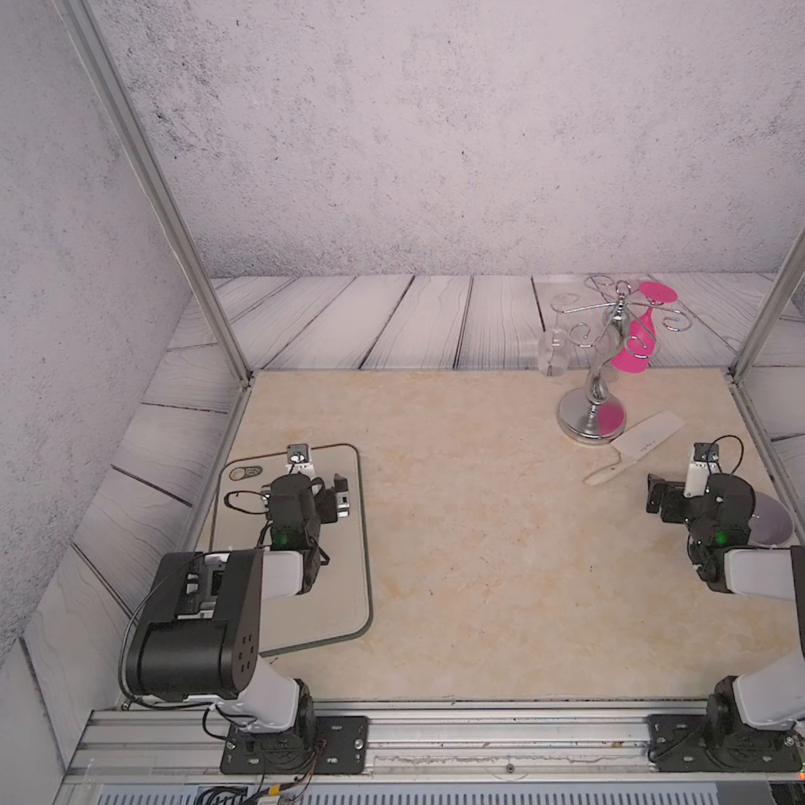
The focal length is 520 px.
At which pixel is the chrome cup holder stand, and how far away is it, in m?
(592, 416), 1.131 m
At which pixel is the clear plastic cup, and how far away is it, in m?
(553, 350), 1.087 m
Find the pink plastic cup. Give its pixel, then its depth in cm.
(642, 337), 102.6 cm
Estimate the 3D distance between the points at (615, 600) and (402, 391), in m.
0.628
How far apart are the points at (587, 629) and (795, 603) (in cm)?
40.1
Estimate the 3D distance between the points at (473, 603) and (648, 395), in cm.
62.4
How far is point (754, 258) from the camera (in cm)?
105.4
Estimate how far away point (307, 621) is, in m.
0.867
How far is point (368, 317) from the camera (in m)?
1.168
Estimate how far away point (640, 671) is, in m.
0.816
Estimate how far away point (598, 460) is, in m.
1.080
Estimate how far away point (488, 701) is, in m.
0.812
